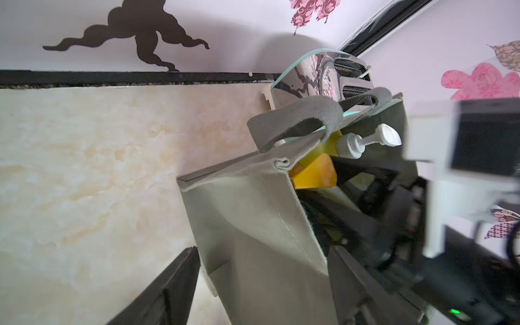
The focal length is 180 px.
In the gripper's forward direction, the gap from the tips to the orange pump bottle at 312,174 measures 9 cm.
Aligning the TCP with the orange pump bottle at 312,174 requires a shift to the right.
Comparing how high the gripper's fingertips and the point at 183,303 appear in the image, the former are higher.
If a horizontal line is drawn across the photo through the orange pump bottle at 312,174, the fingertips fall below it.
